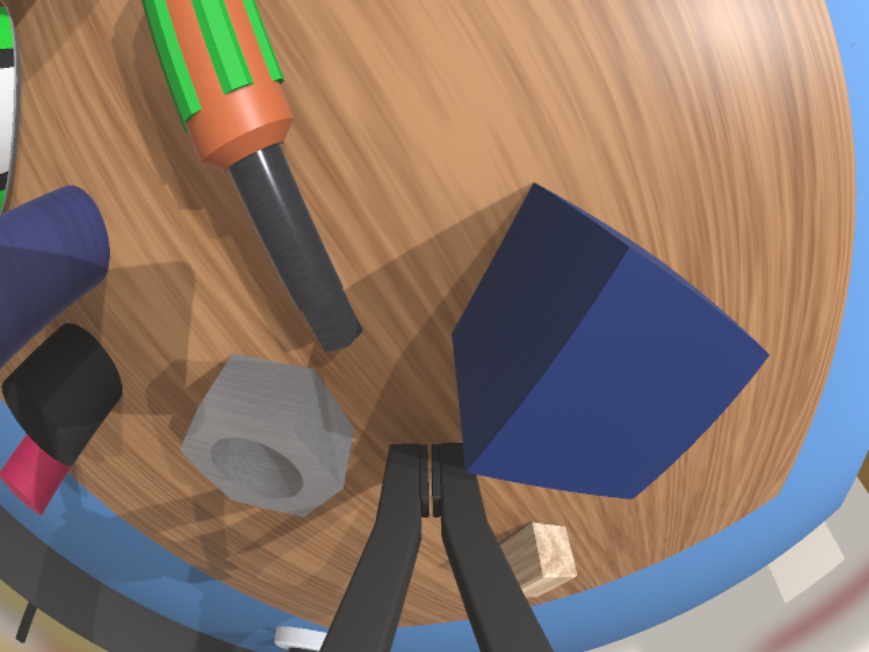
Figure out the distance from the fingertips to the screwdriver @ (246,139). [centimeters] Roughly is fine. 8 centimeters
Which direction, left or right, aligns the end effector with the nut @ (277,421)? Left
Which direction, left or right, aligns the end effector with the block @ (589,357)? Right
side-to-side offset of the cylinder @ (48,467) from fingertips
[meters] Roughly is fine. 0.18 meters left
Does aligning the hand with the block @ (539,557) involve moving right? Yes
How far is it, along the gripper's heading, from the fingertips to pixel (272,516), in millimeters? 8 millimeters
